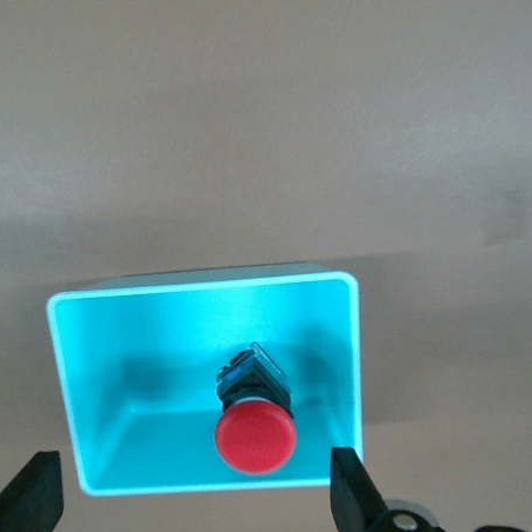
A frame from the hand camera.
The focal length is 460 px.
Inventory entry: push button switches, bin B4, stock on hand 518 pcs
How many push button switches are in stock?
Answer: 518 pcs
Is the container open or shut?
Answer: The container is open.
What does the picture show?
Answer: A red push button with a dark base sits inside a bright blue container on a plain greyish-brown surface, with dark gripper fingers at the bottom edge.
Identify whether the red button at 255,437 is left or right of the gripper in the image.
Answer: Right.
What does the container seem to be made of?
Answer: Smooth plastic
